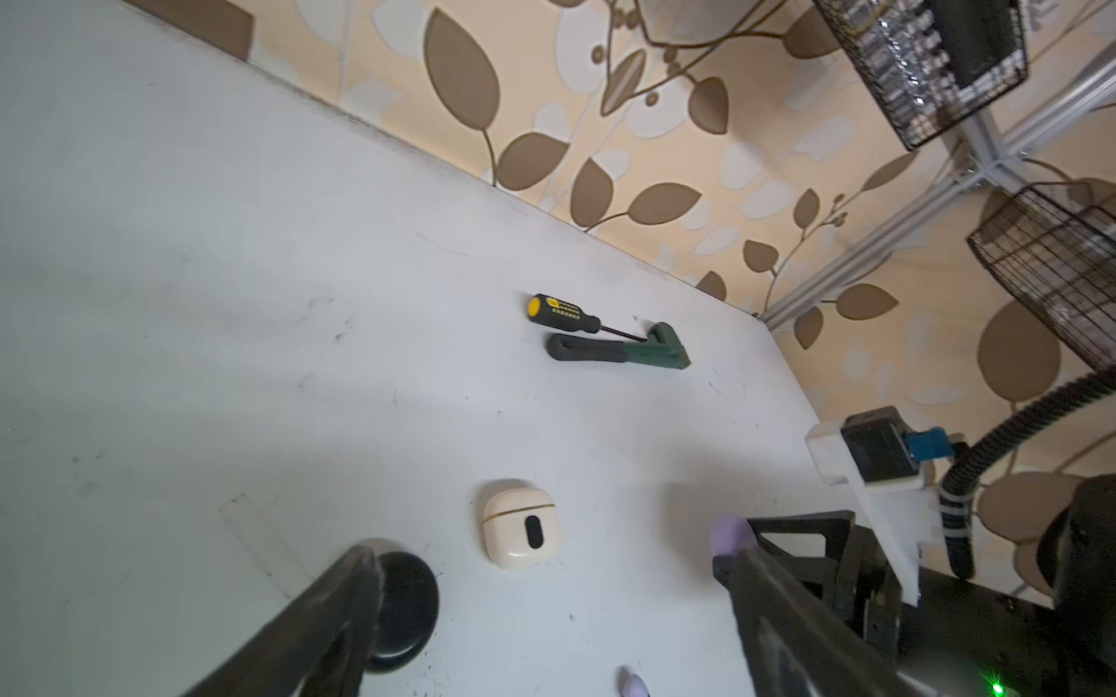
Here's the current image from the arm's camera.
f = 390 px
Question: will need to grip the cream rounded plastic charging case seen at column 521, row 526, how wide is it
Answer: 50 mm

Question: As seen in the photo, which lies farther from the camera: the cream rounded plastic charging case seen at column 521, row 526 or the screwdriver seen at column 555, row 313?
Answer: the screwdriver

